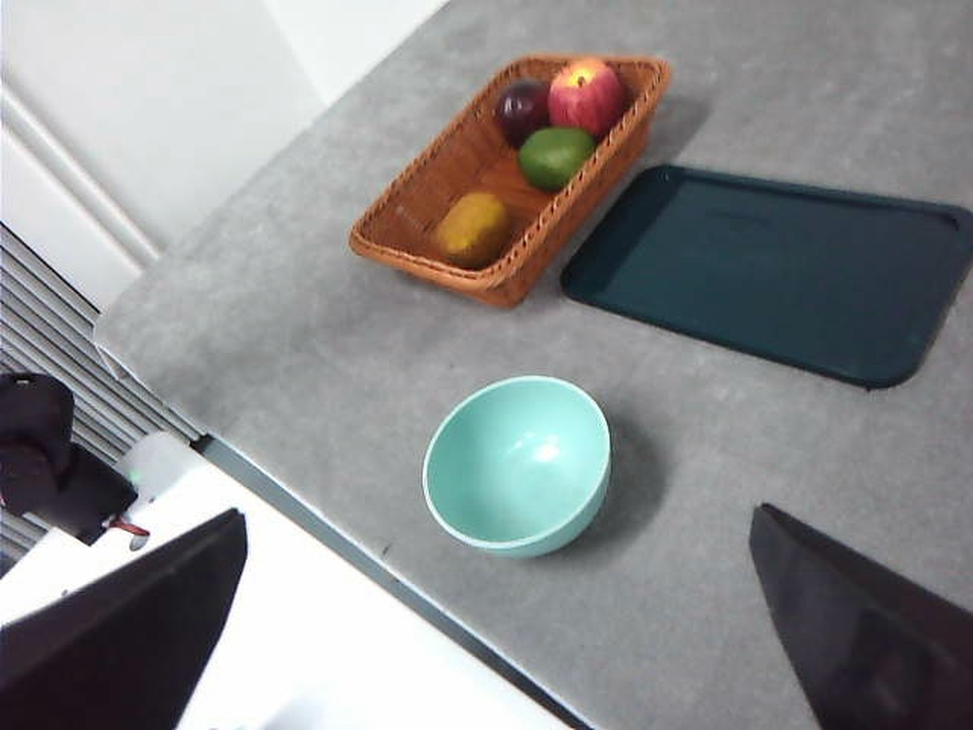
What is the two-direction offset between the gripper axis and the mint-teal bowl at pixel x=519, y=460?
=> Right: 0.5 inches, down: 6.2 inches.
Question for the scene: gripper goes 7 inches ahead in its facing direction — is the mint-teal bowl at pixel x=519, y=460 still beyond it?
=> Yes.
